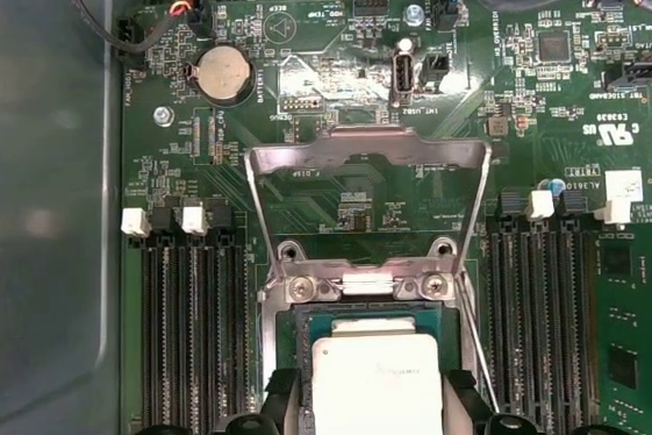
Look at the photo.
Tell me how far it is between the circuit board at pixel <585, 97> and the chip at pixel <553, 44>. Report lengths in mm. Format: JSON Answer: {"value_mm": 23}
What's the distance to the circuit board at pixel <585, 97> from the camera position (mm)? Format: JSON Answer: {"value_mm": 169}
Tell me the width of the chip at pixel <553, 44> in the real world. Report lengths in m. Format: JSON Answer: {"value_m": 0.012}
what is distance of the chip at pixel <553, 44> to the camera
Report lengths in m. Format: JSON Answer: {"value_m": 0.170}
